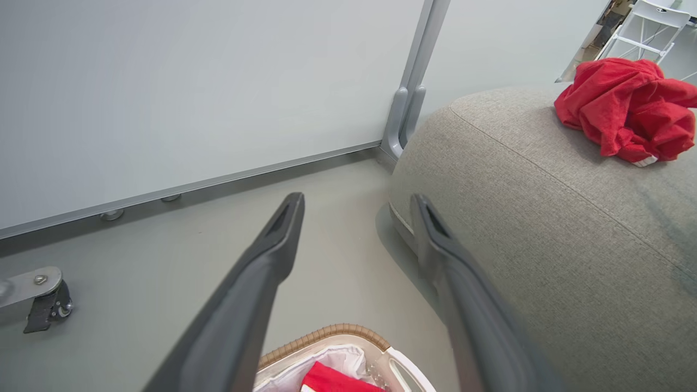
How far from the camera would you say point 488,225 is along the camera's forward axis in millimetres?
355

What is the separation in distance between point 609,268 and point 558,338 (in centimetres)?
11.0

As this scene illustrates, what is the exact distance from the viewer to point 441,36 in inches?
25.17

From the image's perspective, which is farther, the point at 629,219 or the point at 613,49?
the point at 613,49

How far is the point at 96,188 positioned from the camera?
0.424m

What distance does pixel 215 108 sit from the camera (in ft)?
1.492

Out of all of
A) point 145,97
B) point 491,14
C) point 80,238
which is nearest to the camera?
point 145,97

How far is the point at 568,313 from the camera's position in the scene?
29.4cm

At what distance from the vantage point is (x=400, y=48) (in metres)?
0.597

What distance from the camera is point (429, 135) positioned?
1.394ft

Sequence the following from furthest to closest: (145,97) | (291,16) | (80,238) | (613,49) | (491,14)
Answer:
1. (613,49)
2. (491,14)
3. (80,238)
4. (291,16)
5. (145,97)

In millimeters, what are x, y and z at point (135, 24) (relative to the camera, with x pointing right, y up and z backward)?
(-274, 211, -325)

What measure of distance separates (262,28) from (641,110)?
521mm

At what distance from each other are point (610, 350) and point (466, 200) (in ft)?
0.730

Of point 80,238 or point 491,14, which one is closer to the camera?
point 80,238

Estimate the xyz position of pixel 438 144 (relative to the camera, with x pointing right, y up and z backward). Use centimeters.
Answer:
(13.8, 6.8, -40.7)

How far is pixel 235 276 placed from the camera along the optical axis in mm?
70

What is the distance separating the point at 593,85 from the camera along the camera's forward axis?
0.998ft

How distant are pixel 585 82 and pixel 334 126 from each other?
1.504ft

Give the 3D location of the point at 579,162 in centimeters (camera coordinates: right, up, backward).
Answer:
(27.8, 3.1, -31.2)

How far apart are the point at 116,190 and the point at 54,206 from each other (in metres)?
0.089

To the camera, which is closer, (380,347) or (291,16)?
(380,347)

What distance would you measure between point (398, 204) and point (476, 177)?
0.167 metres
